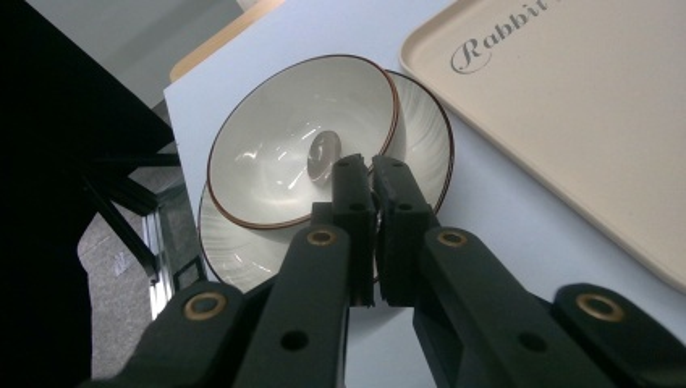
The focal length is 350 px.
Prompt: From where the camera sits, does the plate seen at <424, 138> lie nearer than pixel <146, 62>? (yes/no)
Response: yes

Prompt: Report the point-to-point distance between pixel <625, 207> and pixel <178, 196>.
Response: 59.4 inches

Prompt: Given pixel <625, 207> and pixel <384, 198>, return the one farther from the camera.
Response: pixel <625, 207>

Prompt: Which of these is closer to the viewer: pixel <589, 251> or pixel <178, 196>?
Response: pixel <589, 251>

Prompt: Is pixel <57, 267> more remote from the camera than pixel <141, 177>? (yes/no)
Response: no

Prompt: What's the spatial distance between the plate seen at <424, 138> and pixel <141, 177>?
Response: 64.6 inches

